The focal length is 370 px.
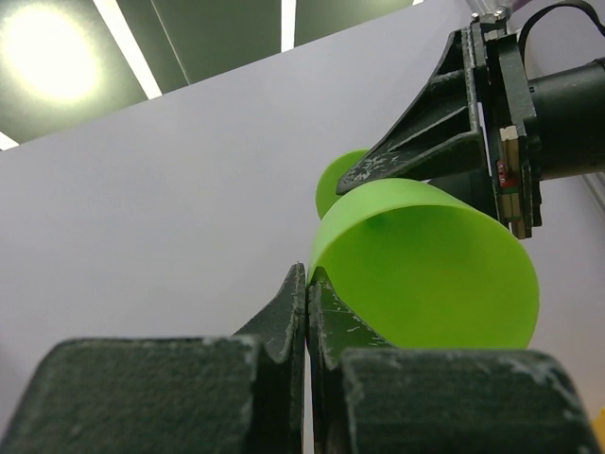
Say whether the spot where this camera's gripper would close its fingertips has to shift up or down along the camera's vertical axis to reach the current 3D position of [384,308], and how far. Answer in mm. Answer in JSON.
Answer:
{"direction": "down", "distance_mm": 19}

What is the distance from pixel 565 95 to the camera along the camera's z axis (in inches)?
7.11

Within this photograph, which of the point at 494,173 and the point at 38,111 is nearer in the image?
the point at 494,173

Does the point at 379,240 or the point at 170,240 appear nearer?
the point at 379,240

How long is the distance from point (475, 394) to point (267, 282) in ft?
2.13

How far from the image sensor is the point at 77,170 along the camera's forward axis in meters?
0.69

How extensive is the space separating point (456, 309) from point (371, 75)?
72.7cm

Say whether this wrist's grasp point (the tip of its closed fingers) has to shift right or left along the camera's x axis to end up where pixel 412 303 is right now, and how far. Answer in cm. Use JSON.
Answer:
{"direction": "right", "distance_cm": 4.8}

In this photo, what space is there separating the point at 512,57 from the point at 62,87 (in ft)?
8.02

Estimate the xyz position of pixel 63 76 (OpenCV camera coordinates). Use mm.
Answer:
(-1323, -823, 1983)

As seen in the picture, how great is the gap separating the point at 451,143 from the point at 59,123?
2.59 m

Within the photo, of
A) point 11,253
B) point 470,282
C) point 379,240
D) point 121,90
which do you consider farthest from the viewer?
point 121,90

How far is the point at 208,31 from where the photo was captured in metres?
2.48

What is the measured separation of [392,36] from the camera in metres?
0.82

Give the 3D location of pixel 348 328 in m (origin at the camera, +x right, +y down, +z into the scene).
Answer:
(0.009, 0.023, 0.084)

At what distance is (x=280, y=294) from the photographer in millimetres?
111

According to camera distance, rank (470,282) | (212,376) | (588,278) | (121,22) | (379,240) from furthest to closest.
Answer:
(121,22) → (588,278) → (379,240) → (470,282) → (212,376)

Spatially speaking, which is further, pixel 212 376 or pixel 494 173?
pixel 494 173

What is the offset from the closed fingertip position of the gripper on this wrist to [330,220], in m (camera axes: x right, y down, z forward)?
(0.009, -0.022, 0.005)

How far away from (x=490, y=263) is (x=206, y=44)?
9.270 ft

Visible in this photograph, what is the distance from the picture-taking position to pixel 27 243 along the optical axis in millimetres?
654

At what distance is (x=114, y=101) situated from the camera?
2.29m

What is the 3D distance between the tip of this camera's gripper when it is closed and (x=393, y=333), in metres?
0.05

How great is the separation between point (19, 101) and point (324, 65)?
1989mm

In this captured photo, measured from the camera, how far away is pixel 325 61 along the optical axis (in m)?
0.79

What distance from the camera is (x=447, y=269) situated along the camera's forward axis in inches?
6.57

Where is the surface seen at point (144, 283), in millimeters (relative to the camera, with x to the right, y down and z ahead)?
(-290, 99, 654)
